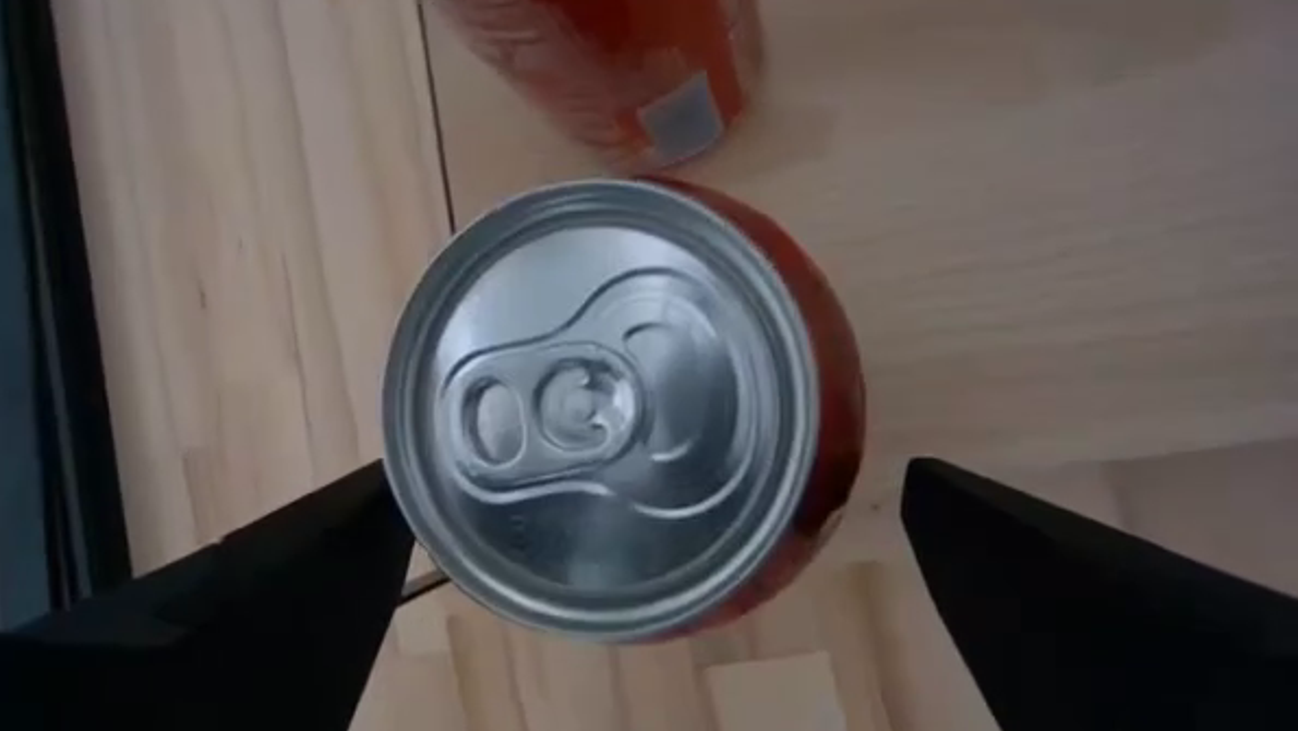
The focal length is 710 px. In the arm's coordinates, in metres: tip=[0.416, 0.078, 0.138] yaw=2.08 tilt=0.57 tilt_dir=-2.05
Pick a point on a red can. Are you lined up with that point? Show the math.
Red can: at (625, 406)
Where the gripper would land: (672, 492)
Offset right in the image ≈ 0.002 m
Offset up in the image ≈ 0.012 m
Image right, in the arm's axes = (cos(yaw), sin(yaw)) = (cos(2.08), sin(2.08)) = (-0.487, 0.873)
Image up, in the arm's axes = (-sin(yaw), cos(yaw)) = (-0.873, -0.487)
Move = offset right × image right + offset up × image up = 0.002 × (-0.487, 0.873) + 0.012 × (-0.873, -0.487) = (-0.011, -0.004) m
New position = tip + move = (0.416, 0.078) + (-0.011, -0.004) = (0.405, 0.074) m
Distance to move = √((-0.011)² + (-0.004)²) = 0.012 m
Lined up (within 0.02 m)? 0.012 < 0.02, so yes
